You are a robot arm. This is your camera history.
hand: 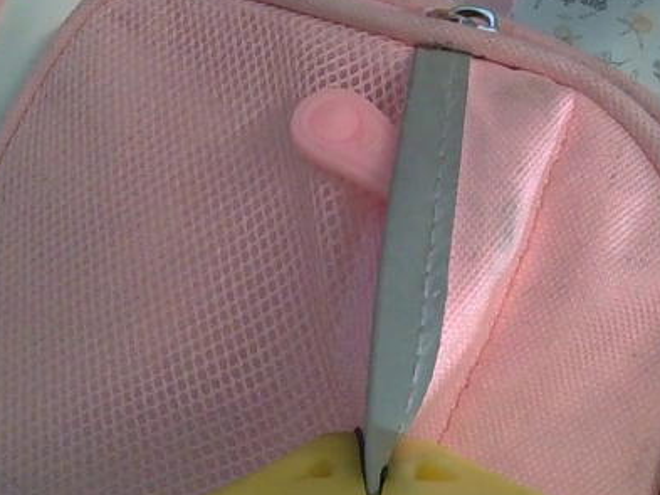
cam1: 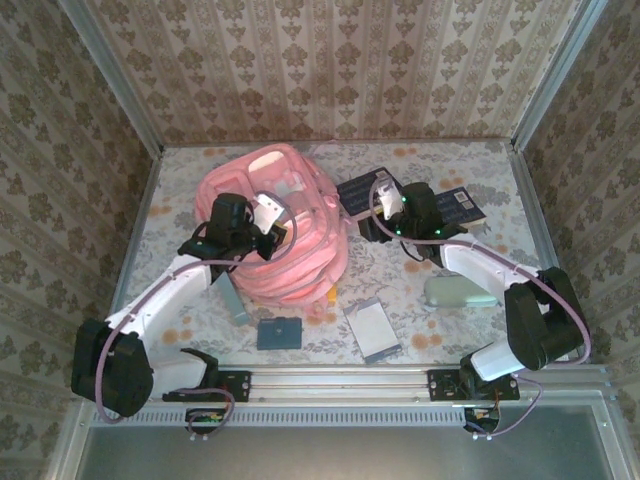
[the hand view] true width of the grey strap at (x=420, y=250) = 1.0 cm.
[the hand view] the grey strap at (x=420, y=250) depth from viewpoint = 10.4 cm.
